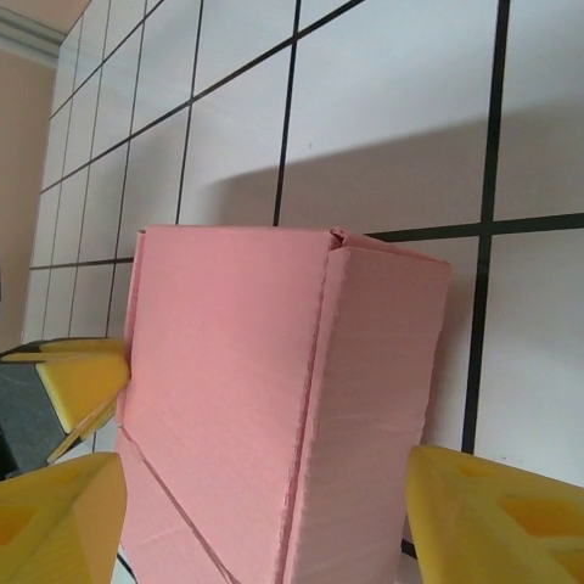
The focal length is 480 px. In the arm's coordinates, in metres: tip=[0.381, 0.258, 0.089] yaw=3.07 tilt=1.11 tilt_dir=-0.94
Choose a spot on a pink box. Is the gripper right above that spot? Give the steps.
Pink box: pixel (273, 404)
Spot straight below the gripper: (473, 459)
Gap right in the image: about -0.024 m
Gap up in the image: about 0.016 m
Image right, in the arm's axes = (cos(yaw), sin(yaw)) = (cos(3.07), sin(3.07)) = (-0.997, 0.072)
Image up, in the arm's axes = (-sin(yaw), cos(yaw)) = (-0.072, -0.997)
Move = gap right * image right + gap up * image up = -0.024 * (-0.997, 0.072) + 0.016 * (-0.072, -0.997) = (0.023, -0.018) m
New position = tip + move = (0.381, 0.258) + (0.023, -0.018) = (0.404, 0.240) m
Distance to move = sqrt(0.023^2 + (-0.018)^2) = 0.029 m
Lined up (within 0.02 m)? 0.029 >= 0.02, so no
